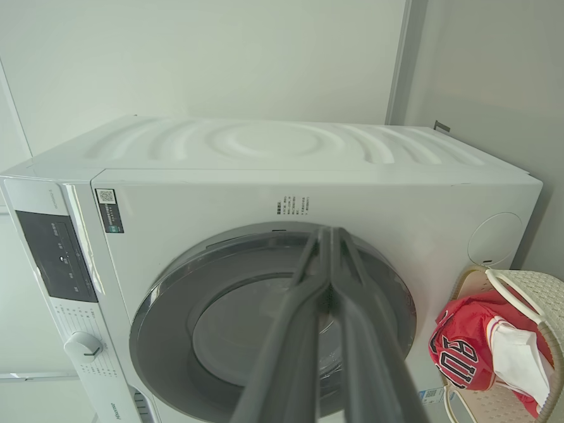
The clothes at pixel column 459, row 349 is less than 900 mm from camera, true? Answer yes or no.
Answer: Yes
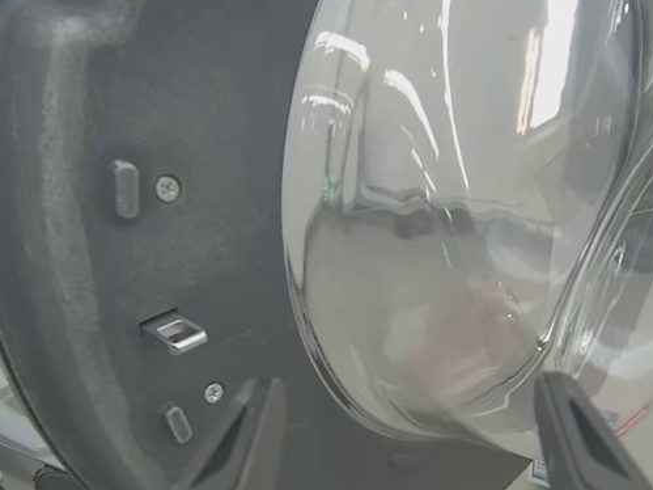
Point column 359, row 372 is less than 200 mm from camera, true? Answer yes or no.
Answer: No
